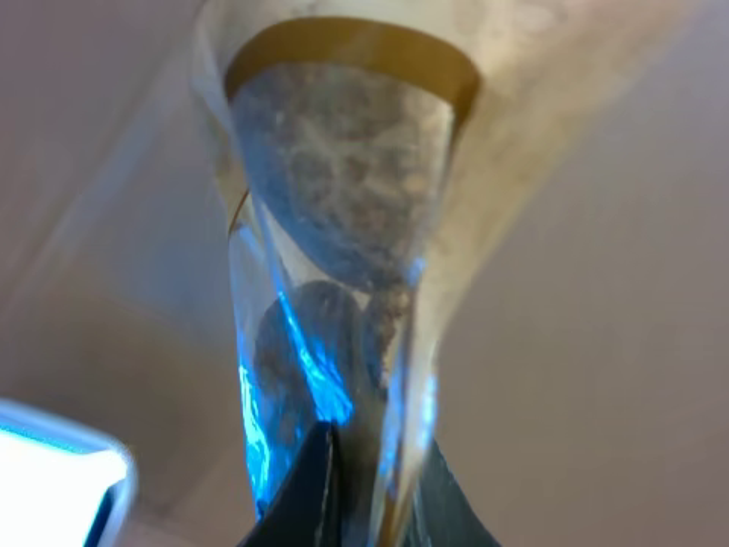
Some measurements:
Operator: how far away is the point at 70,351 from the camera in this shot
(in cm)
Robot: Roughly 27.4 cm.
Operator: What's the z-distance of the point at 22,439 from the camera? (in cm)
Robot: Roughly 20.6 cm.
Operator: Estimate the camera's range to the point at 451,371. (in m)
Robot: Roughly 0.278 m.
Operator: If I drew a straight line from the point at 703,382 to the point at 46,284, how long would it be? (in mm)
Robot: Roughly 369 mm.
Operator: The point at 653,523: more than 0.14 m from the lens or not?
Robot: Yes.
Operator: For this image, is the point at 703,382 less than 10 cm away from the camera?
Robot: No.
